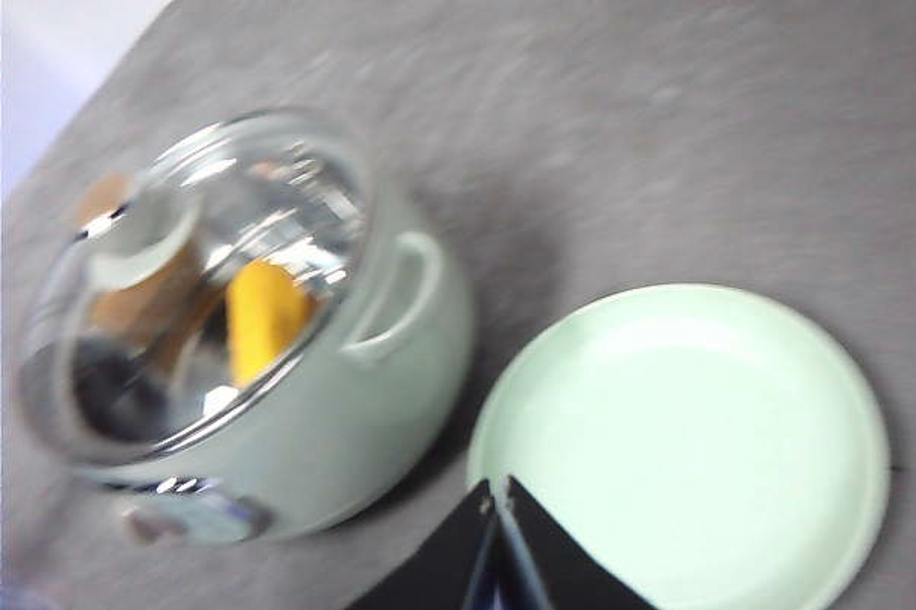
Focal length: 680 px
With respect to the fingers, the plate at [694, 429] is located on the right.
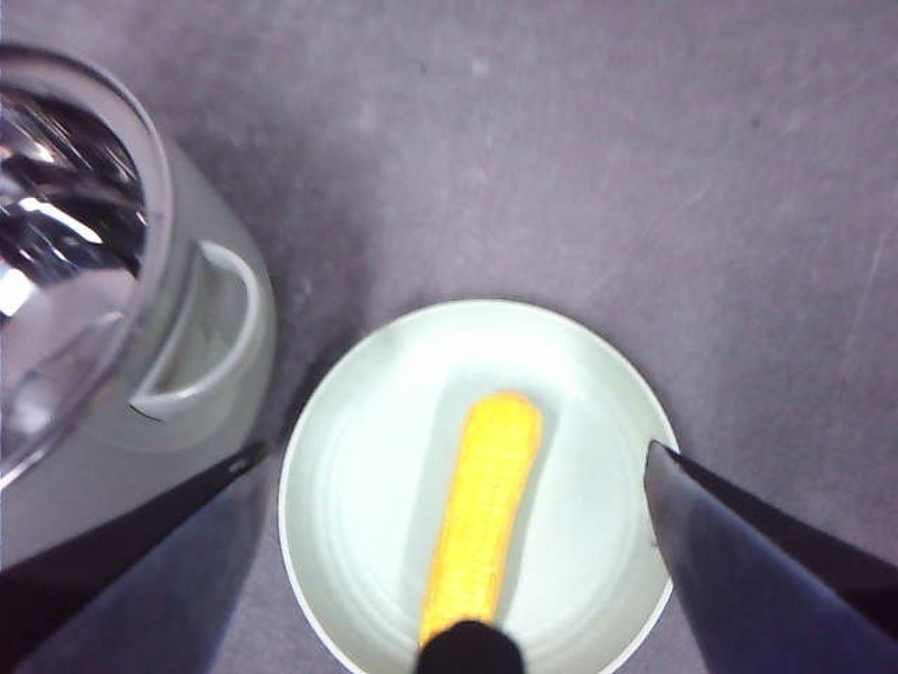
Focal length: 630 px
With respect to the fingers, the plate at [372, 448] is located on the left.
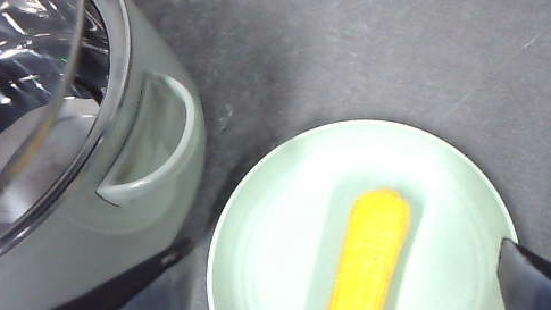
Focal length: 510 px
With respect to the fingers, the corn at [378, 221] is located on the right.
